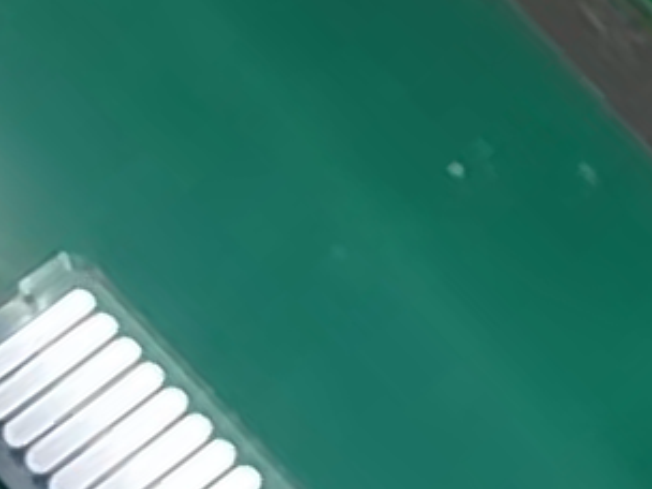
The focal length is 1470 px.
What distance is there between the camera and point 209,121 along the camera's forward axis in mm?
525

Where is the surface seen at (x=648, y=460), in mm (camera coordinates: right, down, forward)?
(104, 70, 471)

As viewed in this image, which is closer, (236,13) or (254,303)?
(254,303)

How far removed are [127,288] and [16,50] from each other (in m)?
0.10

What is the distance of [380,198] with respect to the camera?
0.52 meters

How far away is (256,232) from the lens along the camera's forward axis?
1.662ft

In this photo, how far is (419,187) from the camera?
516mm

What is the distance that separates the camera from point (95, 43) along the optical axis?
1.757ft

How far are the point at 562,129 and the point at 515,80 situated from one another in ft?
0.09

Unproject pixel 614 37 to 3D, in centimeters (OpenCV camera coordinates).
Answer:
(10.7, -7.6, 54.9)

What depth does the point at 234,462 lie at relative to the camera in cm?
45.8

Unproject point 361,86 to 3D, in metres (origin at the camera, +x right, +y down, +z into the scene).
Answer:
(0.013, -0.056, 0.533)

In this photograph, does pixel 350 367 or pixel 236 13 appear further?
pixel 236 13

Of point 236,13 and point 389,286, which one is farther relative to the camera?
point 236,13

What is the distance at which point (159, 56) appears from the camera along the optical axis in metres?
0.54

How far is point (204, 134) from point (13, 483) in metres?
0.14

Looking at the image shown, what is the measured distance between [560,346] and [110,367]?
0.488 ft

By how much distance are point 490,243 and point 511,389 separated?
0.05 m

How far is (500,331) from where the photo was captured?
0.49m

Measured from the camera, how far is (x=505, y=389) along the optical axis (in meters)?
0.48
